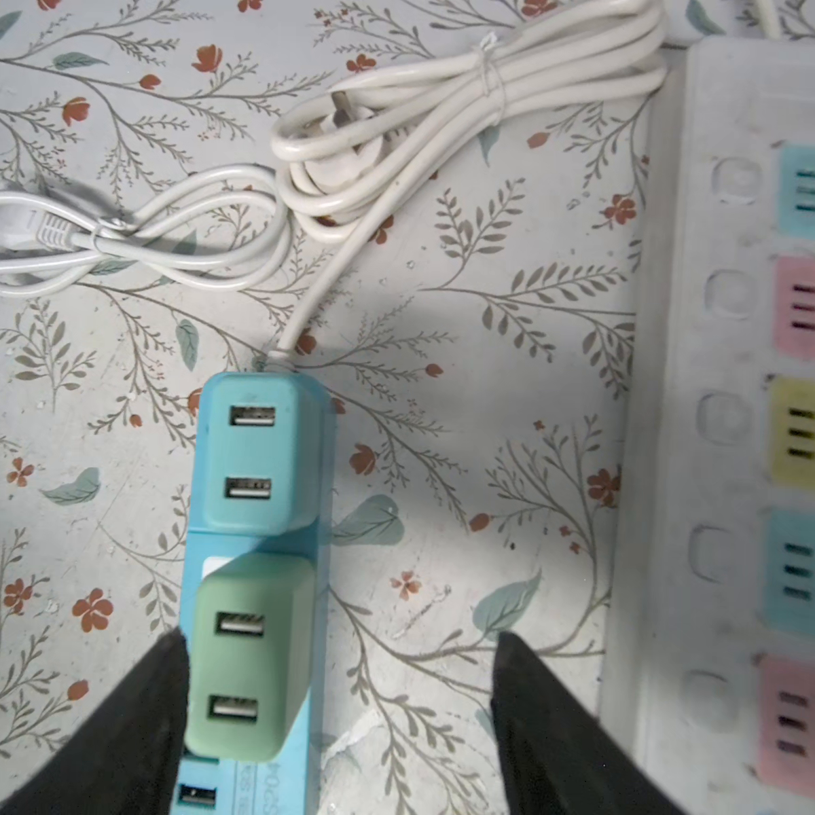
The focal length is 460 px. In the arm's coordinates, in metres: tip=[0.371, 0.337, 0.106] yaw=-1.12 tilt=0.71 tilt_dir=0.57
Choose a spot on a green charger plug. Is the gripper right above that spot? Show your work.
Green charger plug: at (250, 656)
Where the gripper would land: (361, 587)
Error right in the image: about -0.024 m
Error up in the image: about -0.005 m
Image right, in the arm's axes = (cos(yaw), sin(yaw)) = (cos(-1.12), sin(-1.12)) = (0.436, -0.900)
Image up, in the arm's axes = (-sin(yaw), cos(yaw)) = (0.900, 0.436)
Move = error right * image right + error up * image up = -0.024 * (0.436, -0.900) + (-0.005) * (0.900, 0.436) = (-0.015, 0.019) m
Target = tip + move = (0.371, 0.337) + (-0.015, 0.019) = (0.356, 0.356) m
Distance to move = sqrt((-0.015)^2 + 0.019^2) = 0.024 m
Lined up (within 0.02 m)? 0.024 >= 0.02, so no
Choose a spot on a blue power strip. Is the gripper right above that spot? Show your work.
Blue power strip: at (270, 783)
Where the gripper would land: (361, 587)
Error right in the image: about -0.029 m
Error up in the image: about -0.053 m
Image right, in the arm's axes = (cos(yaw), sin(yaw)) = (cos(-1.12), sin(-1.12)) = (0.436, -0.900)
Image up, in the arm's axes = (-sin(yaw), cos(yaw)) = (0.900, 0.436)
Move = error right * image right + error up * image up = -0.029 * (0.436, -0.900) + (-0.053) * (0.900, 0.436) = (-0.060, 0.003) m
Target = tip + move = (0.371, 0.337) + (-0.060, 0.003) = (0.311, 0.340) m
Distance to move = sqrt((-0.060)^2 + 0.003^2) = 0.060 m
Lined up (within 0.02 m)? 0.060 >= 0.02, so no
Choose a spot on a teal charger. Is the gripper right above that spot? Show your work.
Teal charger: at (253, 452)
Where the gripper would land: (361, 587)
Error right in the image: about -0.023 m
Error up in the image: about 0.041 m
Image right, in the arm's axes = (cos(yaw), sin(yaw)) = (cos(-1.12), sin(-1.12)) = (0.436, -0.900)
Image up, in the arm's axes = (-sin(yaw), cos(yaw)) = (0.900, 0.436)
Move = error right * image right + error up * image up = -0.023 * (0.436, -0.900) + 0.041 * (0.900, 0.436) = (0.027, 0.039) m
Target = tip + move = (0.371, 0.337) + (0.027, 0.039) = (0.398, 0.376) m
Distance to move = sqrt(0.027^2 + 0.039^2) = 0.047 m
Lined up (within 0.02 m)? 0.047 >= 0.02, so no
